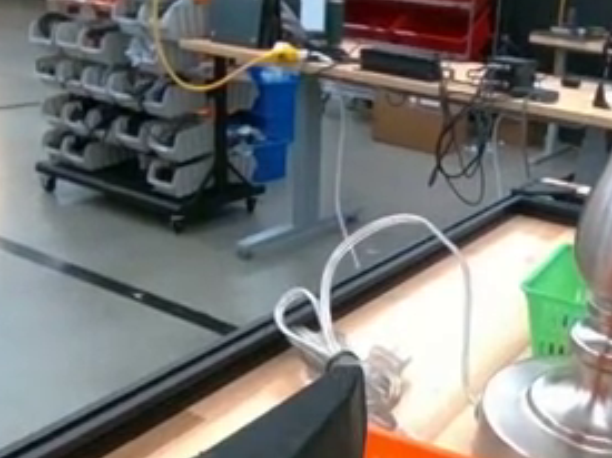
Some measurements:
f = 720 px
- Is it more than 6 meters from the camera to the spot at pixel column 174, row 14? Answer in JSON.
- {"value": false}
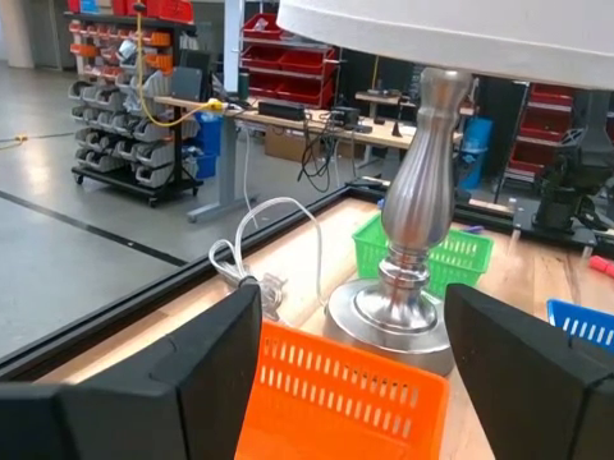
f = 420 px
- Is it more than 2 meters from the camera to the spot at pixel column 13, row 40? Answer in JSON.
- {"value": true}
